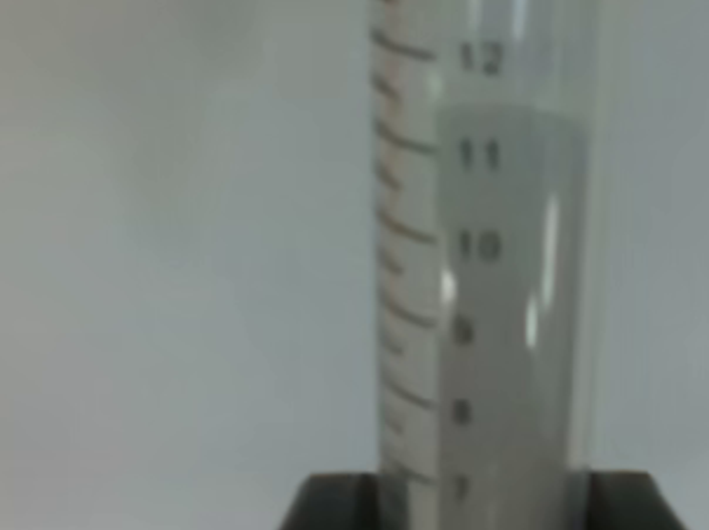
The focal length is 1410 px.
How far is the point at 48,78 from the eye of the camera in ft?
0.768

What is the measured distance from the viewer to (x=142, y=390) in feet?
0.808

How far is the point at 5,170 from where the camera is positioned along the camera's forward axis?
0.782ft

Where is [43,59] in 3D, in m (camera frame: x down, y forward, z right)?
(-0.034, 0.233, -0.051)

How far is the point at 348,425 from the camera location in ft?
0.806

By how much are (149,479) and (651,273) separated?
94 millimetres

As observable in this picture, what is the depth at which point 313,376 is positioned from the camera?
0.244 m

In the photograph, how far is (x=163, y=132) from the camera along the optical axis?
0.771 ft

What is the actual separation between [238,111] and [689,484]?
0.101 metres

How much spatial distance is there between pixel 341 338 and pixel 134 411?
1.50 inches

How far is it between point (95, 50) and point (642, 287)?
0.324 ft

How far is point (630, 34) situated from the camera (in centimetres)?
22.7

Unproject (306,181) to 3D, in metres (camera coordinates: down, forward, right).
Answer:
(-0.014, 0.236, -0.008)

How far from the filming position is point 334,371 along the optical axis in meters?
0.243

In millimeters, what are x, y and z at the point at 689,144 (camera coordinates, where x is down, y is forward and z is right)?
(-20, 231, 55)

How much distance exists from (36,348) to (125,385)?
0.016 m

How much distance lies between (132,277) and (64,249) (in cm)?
1.2

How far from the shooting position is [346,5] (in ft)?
0.748
